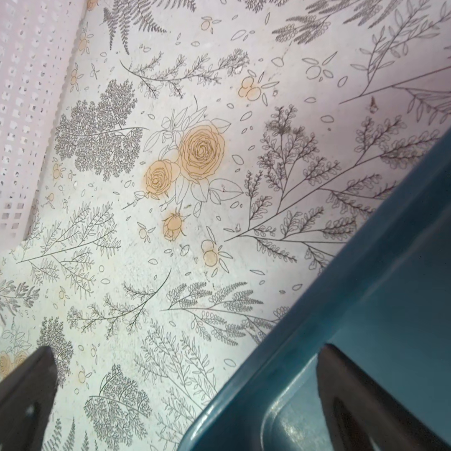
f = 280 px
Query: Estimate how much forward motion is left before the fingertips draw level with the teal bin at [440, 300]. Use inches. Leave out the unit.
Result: 1.2
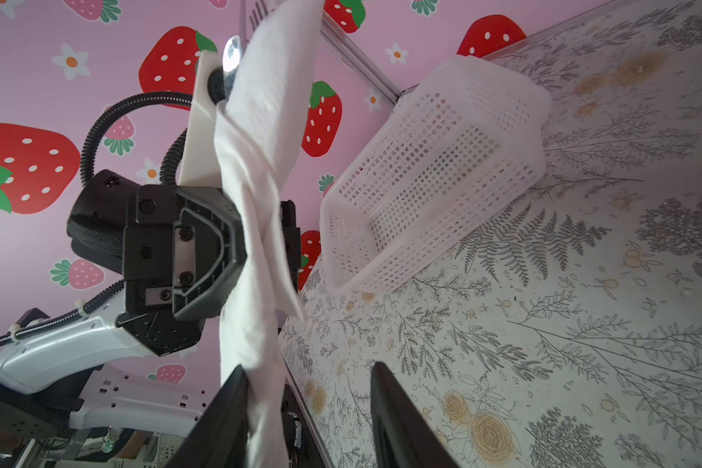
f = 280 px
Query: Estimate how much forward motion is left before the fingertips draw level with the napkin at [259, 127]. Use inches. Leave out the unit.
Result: 1.5
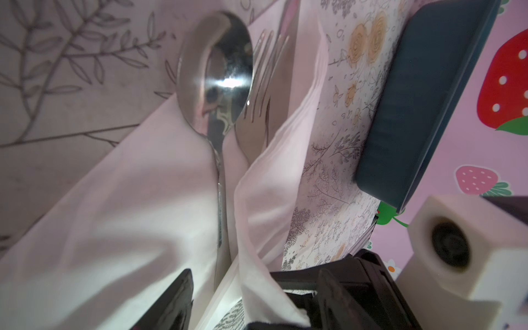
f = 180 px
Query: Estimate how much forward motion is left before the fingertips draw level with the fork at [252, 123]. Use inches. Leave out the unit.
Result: 1.8
